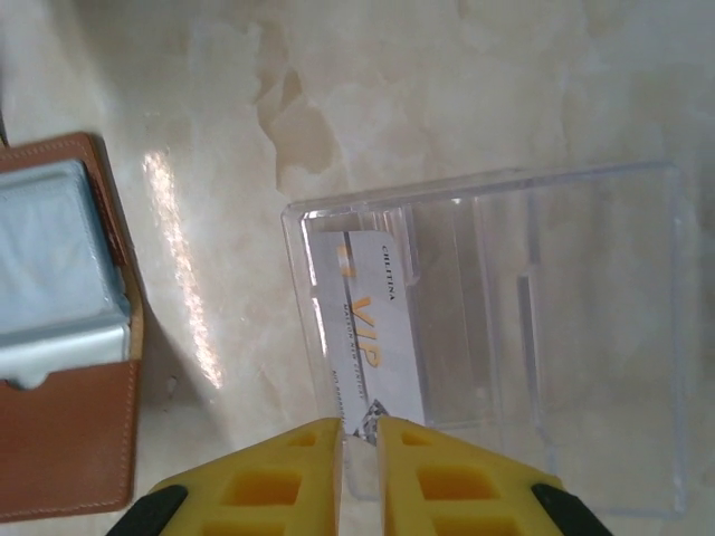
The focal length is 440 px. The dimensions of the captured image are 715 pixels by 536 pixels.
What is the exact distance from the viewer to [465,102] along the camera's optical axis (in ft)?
0.547

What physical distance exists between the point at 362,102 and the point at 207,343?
0.406 feet

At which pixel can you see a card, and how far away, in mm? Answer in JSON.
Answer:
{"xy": [374, 335], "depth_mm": 155}

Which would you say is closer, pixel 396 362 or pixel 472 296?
pixel 396 362

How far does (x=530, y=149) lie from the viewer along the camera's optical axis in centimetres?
16.8

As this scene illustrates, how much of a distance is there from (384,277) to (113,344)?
129mm

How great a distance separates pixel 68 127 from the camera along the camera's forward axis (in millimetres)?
183

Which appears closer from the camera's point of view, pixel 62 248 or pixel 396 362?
pixel 396 362

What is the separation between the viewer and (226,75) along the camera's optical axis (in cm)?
17.3

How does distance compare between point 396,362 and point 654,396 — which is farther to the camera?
point 654,396

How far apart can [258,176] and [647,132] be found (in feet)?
0.494

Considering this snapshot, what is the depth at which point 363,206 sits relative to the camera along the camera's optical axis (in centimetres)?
17.8

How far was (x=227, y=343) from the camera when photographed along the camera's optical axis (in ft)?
0.647

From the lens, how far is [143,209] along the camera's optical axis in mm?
188

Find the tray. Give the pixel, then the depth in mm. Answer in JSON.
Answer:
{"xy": [603, 335], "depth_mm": 180}

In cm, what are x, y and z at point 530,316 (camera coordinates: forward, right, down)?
(18.1, 7.1, 1.8)

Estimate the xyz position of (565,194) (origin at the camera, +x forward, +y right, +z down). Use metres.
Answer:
(0.170, 0.081, -0.030)

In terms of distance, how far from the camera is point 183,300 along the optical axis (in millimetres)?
195

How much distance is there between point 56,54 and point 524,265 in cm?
20.9
